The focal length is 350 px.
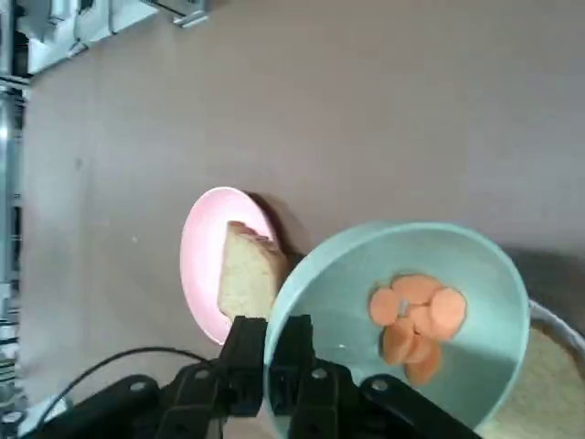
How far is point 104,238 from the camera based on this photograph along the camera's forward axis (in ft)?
2.636

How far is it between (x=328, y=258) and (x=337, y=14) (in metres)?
0.321

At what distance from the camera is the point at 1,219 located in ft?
6.218

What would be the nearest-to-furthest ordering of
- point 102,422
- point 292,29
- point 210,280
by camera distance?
point 102,422 → point 292,29 → point 210,280

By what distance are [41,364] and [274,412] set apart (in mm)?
1503

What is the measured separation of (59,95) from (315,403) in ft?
4.181

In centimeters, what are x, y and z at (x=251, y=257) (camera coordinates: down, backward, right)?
(3.6, -37.3, -4.6)

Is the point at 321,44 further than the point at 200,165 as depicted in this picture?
No

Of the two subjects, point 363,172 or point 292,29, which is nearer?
point 363,172

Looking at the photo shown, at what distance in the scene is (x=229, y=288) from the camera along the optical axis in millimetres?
410

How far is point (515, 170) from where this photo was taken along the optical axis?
0.249 metres

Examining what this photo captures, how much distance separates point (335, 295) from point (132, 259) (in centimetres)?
63.3

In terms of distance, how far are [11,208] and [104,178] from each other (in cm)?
158.0

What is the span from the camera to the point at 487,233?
0.858ft

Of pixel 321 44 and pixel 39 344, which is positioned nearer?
pixel 321 44

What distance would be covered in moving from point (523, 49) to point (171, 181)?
0.504 m

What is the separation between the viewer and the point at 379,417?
0.093 metres

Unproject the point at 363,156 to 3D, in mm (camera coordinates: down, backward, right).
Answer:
(-63, -336, 64)

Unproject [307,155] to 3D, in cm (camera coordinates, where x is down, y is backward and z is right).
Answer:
(-7.3, -38.3, 1.3)

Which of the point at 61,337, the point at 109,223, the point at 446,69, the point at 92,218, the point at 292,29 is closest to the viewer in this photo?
the point at 446,69

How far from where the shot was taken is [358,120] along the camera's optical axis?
1.111ft

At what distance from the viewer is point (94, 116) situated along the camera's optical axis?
0.845 m

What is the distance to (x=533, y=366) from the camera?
0.225 metres
